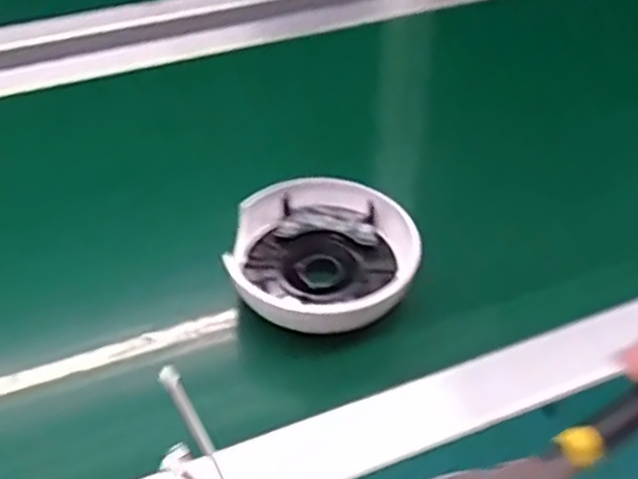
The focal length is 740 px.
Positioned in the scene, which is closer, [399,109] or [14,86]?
[14,86]

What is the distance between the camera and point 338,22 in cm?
81.2

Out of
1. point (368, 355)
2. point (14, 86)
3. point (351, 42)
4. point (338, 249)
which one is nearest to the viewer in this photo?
point (338, 249)

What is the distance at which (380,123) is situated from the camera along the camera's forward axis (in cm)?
93.7

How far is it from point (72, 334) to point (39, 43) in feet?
1.047

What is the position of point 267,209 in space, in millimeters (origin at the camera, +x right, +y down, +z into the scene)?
(-34, -20, 482)

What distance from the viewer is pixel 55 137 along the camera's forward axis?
0.801 metres

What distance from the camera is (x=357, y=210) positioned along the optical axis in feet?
1.590

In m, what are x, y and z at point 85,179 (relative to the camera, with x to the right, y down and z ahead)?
(-0.256, -0.066, 0.811)

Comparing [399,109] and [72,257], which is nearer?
[72,257]

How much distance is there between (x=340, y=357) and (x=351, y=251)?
0.089m

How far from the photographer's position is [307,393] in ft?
1.707

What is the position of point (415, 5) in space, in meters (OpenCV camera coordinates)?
(0.104, -0.252, 0.798)

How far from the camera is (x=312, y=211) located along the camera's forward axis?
0.493 m

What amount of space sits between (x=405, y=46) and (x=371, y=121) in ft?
0.327

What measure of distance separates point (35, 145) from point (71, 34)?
127 mm

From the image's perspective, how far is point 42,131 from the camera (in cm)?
80.1

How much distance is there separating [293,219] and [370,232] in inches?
2.01

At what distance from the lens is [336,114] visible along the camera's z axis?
909mm

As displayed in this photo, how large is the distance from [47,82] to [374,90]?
38.1 centimetres

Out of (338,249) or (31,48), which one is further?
(31,48)

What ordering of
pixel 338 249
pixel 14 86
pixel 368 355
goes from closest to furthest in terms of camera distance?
pixel 338 249 → pixel 368 355 → pixel 14 86

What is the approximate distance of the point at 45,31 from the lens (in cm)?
80.5
